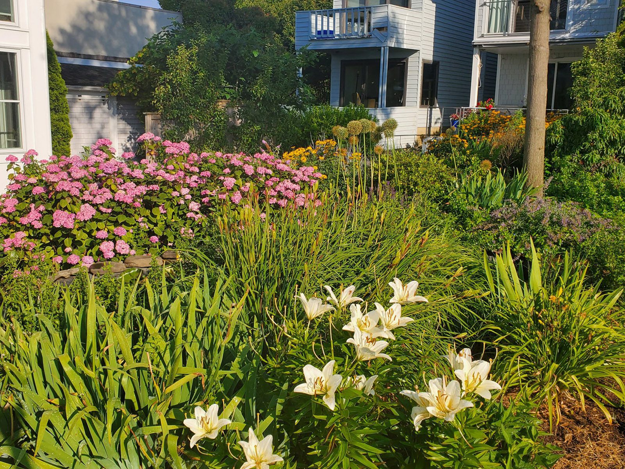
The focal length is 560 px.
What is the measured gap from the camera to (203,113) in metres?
12.8

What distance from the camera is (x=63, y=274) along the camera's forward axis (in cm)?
475

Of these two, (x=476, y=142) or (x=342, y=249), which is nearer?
(x=342, y=249)

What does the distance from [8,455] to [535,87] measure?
7307 mm

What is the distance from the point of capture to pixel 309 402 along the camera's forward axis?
219cm

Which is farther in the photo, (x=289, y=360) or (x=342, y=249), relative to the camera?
(x=342, y=249)

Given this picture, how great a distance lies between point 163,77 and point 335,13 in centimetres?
949

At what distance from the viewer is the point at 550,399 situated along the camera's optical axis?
280cm

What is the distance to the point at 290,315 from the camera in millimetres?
3100

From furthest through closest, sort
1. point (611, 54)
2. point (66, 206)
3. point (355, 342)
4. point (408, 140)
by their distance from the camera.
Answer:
point (408, 140)
point (611, 54)
point (66, 206)
point (355, 342)

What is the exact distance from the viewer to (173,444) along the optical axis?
215 centimetres

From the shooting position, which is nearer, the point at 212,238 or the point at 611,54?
the point at 212,238

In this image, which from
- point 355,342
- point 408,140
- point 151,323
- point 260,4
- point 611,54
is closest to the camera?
point 355,342

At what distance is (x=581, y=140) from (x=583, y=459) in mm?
7554

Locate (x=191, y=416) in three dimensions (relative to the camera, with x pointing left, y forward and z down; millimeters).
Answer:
(492, 2279, 736)

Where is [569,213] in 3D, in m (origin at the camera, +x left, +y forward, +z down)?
(-2.48, 5.42, -0.20)

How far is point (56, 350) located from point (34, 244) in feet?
9.13

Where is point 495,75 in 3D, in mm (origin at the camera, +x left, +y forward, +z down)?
(-7596, 23328, -6591)

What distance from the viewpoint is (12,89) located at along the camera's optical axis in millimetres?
9375

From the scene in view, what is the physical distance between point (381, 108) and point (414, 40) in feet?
9.83

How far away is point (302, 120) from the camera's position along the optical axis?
1606cm

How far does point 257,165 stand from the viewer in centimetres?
624

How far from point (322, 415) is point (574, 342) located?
174cm
